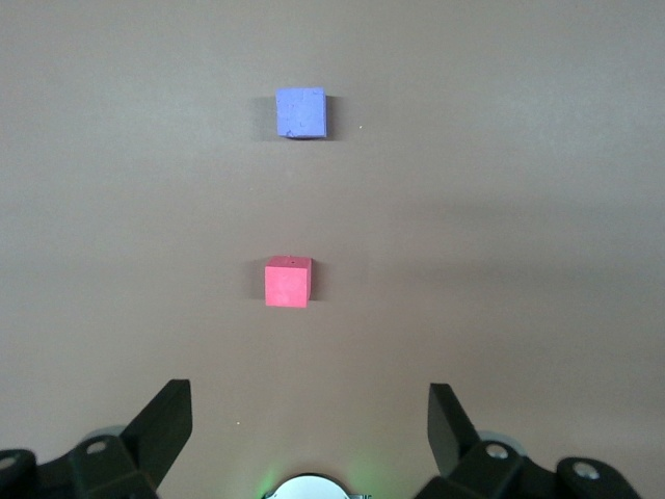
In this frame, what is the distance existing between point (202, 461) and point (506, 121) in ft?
2.473

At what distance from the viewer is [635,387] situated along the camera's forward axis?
25.75 inches

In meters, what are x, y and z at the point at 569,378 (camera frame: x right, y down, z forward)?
(0.384, 0.205, 0.655)

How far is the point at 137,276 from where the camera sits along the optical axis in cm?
63.9

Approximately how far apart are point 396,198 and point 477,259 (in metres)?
0.157

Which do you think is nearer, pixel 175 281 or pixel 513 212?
pixel 513 212

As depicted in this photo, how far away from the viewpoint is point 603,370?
64.9cm

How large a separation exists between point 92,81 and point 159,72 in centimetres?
9.9

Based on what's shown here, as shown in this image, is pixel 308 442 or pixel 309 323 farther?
pixel 308 442

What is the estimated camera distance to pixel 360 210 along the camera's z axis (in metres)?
0.603

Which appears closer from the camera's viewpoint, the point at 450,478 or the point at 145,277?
the point at 450,478

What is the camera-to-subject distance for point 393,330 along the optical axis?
2.118 feet

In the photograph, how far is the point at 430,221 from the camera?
60.3cm

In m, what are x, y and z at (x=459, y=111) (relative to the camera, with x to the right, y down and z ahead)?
(0.175, -0.200, 0.565)

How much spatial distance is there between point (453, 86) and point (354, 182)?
19.0 cm

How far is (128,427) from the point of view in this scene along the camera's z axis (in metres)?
0.117

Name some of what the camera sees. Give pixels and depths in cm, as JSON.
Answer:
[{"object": "purple-blue cube", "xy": [301, 111], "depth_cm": 51.8}, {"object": "red-pink cube", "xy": [288, 282], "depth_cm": 57.2}]

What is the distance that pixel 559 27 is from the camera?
53.6 cm
